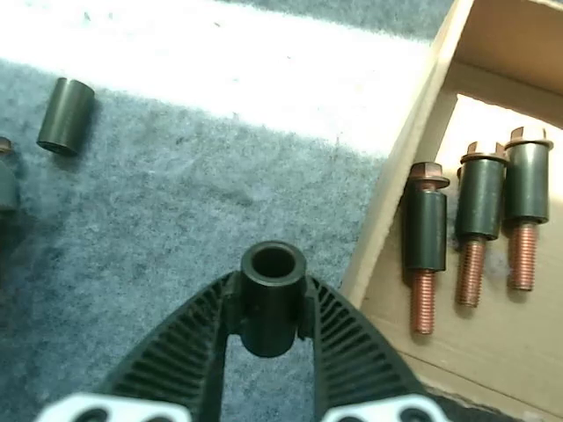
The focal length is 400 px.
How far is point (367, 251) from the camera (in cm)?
13.7
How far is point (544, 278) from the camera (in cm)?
18.4
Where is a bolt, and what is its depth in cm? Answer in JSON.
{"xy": [425, 213], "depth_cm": 17.5}
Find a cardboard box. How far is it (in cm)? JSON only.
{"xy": [493, 76], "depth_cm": 20.5}
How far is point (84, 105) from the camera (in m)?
0.193
